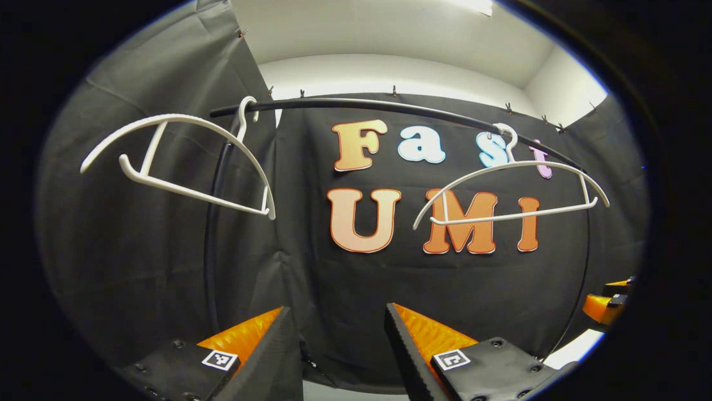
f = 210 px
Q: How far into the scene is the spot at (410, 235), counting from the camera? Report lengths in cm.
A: The spot at (410, 235) sits about 78.4cm away.
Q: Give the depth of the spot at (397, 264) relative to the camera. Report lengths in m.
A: About 0.779m from the camera.
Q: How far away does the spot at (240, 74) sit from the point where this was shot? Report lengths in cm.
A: It's about 55.0cm away.
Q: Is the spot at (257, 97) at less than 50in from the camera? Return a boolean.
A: true
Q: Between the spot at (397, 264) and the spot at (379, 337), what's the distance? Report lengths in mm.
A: Roughly 436mm.
